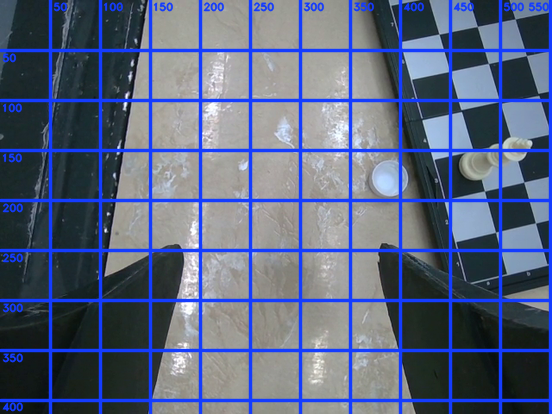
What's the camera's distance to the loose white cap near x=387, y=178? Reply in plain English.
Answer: Depth: 29.5 centimetres.
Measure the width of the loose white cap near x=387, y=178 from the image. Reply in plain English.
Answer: It's about 3.5 centimetres across.
